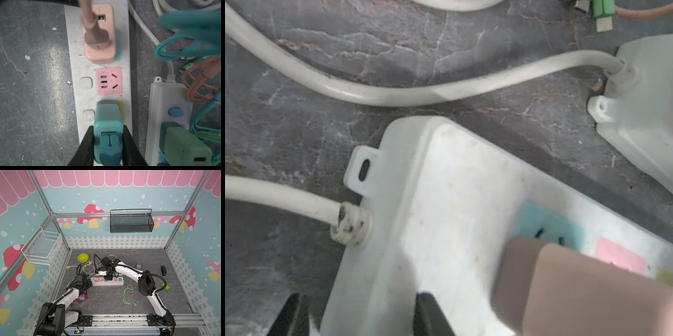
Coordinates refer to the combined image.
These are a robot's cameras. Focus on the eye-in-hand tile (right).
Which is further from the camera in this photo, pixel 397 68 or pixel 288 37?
pixel 397 68

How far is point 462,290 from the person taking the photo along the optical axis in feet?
0.370

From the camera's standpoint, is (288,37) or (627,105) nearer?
(288,37)

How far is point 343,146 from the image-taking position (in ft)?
0.383

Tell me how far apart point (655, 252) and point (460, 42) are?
114 mm

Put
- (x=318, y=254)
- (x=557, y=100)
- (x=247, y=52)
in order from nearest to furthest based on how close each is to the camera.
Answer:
(x=247, y=52)
(x=318, y=254)
(x=557, y=100)

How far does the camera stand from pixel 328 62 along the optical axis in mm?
111

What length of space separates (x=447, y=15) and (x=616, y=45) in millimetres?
113

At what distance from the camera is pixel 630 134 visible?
0.194m

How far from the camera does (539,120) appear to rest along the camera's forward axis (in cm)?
17.8

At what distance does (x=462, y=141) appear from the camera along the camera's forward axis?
0.110 metres

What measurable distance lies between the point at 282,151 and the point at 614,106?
164mm

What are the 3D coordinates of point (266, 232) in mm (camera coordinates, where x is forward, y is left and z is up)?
(102, 58, -20)

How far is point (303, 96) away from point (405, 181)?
4.4cm

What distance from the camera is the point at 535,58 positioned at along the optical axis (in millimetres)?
174

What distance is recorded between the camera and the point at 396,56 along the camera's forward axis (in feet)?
0.419

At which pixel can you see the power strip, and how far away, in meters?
(439, 195), 0.106 meters

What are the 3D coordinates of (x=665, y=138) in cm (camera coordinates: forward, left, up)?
(18.9, -9.3, 1.5)
